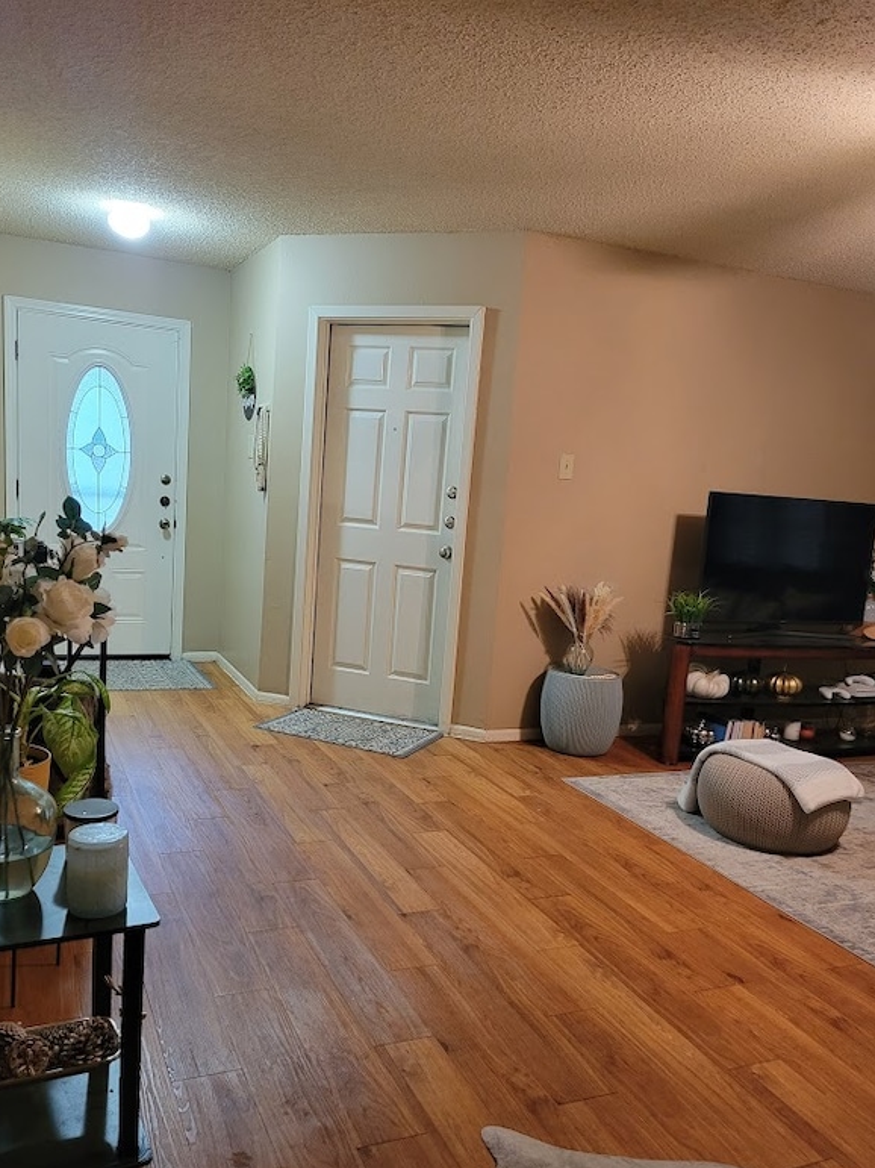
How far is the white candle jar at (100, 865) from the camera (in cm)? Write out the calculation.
Edge pixels: (98, 823), (94, 920)
True span ≈ 15.3 cm
Span in the image = sqrt((98 - 94)^2 + (920 - 823)^2) = 97 px
Focal length ≈ 880 px
Distance = focal length * true span / span in the image = 880 * 15.3 / 97 = 138.8 cm
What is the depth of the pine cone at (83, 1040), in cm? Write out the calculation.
Edge pixels: (48, 1048), (119, 1034)
True span ≈ 12.8 cm
Span in the image = sqrt((119 - 48)^2 + (1048 - 1034)^2) = 72 px
Distance = focal length * true span / span in the image = 880 * 12.8 / 72 = 156.4 cm
